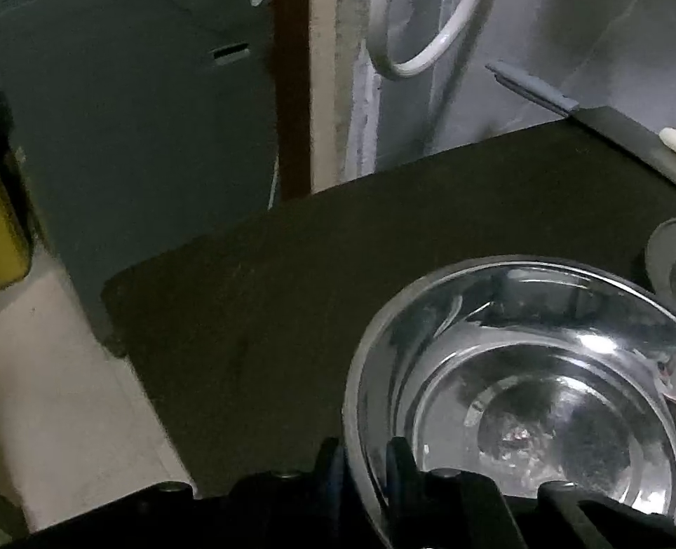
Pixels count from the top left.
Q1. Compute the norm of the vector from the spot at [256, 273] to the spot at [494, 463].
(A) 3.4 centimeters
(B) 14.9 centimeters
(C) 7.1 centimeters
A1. (B) 14.9 centimeters

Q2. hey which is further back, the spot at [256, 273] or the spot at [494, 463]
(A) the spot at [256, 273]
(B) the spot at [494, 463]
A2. (A) the spot at [256, 273]

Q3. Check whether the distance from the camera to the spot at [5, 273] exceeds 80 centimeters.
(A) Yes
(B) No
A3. (A) Yes

